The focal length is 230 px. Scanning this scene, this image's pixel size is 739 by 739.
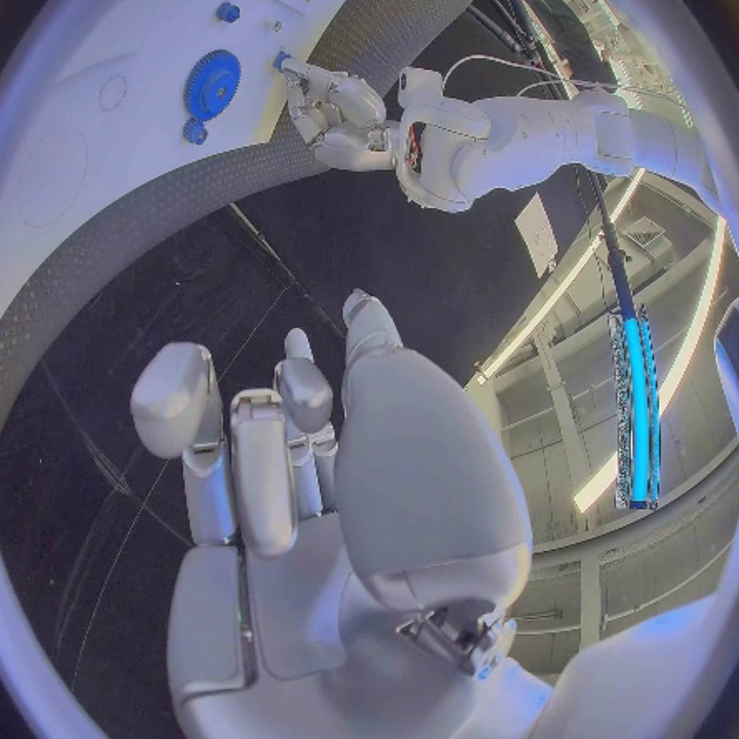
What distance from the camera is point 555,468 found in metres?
1.888

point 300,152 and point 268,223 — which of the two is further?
point 268,223

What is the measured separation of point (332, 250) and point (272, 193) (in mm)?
311

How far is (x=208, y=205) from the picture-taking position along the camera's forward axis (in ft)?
0.834

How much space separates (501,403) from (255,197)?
3.041 meters

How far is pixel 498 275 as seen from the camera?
955 millimetres

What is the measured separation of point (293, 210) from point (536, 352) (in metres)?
2.974

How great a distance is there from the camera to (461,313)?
1016 mm

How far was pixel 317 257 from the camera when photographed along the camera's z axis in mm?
854

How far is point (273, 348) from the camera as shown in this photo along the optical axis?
2.583 feet

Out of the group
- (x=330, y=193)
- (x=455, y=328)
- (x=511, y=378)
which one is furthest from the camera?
(x=511, y=378)

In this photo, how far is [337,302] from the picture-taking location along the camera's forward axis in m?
0.929

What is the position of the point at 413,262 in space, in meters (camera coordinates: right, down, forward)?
(0.189, -0.366, 0.905)

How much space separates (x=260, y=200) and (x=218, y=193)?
611 millimetres

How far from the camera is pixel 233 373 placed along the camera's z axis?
0.674m

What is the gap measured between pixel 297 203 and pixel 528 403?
284.6 centimetres

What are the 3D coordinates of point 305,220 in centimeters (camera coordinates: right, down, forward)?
(-25.0, -47.5, 79.4)

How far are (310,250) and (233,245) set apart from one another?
1.013 feet

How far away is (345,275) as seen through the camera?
89.6 cm

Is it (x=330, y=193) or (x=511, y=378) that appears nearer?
(x=330, y=193)

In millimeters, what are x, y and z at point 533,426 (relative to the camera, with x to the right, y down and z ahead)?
(1955, 533, 2223)

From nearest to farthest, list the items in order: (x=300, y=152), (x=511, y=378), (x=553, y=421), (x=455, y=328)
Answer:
(x=300, y=152)
(x=455, y=328)
(x=553, y=421)
(x=511, y=378)

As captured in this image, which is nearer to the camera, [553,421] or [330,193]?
[330,193]
